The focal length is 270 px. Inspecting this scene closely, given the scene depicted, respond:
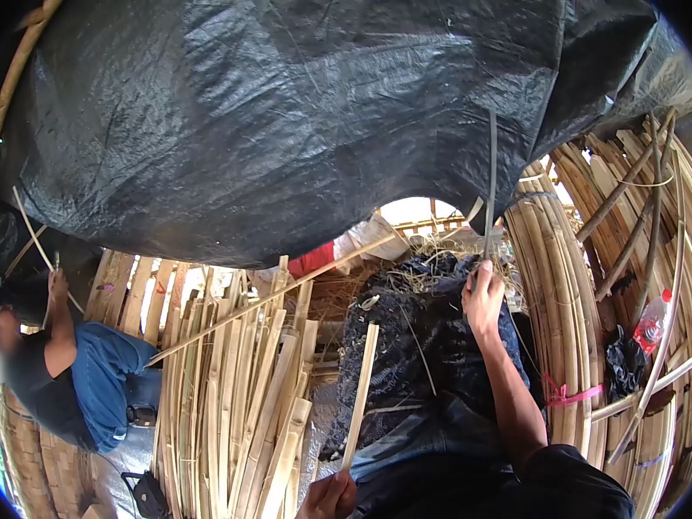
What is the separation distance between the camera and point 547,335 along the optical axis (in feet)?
1.478

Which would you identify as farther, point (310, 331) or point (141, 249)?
point (141, 249)

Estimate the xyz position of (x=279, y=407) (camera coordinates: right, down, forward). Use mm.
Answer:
(-165, 366, 570)

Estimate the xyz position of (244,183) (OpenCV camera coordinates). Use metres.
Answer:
(-0.221, -0.167, 0.537)

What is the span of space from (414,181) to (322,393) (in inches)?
25.99

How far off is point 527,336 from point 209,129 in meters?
0.804

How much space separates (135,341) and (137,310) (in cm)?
12.1

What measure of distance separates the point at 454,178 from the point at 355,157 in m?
0.329

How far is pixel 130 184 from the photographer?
476 millimetres

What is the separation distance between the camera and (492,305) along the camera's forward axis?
1.295 feet

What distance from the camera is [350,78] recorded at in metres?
0.416

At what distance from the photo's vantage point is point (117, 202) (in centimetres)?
51.3

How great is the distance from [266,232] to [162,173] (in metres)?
0.329

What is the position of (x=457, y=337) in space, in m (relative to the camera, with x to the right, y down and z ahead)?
(0.247, 0.170, 0.535)

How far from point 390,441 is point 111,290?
1073 millimetres

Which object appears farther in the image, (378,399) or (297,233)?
(297,233)

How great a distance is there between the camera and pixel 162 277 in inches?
35.94

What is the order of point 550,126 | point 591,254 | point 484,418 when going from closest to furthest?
point 484,418 → point 550,126 → point 591,254

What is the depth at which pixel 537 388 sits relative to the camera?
0.425 meters

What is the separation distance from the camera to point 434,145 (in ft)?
2.100

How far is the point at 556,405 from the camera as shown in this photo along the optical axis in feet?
1.218

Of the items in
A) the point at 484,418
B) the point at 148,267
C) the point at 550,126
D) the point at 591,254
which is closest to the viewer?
the point at 484,418

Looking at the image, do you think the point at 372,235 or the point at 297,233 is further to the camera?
the point at 372,235
